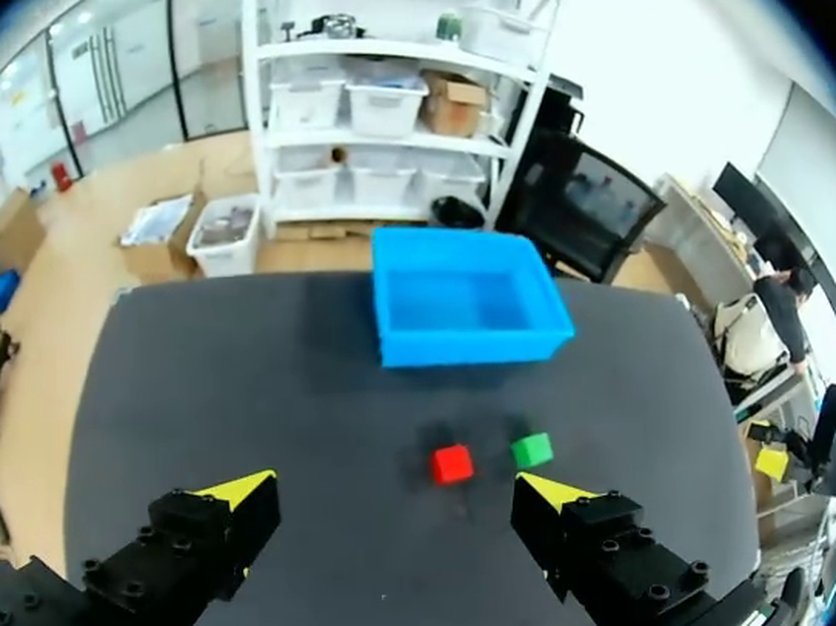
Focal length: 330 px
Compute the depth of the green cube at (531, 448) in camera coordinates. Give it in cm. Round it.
31 cm from the camera.
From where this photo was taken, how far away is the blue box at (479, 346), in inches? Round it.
14 in or so.
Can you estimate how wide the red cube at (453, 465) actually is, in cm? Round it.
I'd say 4 cm.
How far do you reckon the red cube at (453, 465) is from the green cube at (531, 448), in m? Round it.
Close to 0.09 m.
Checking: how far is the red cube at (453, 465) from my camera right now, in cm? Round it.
Its depth is about 29 cm.
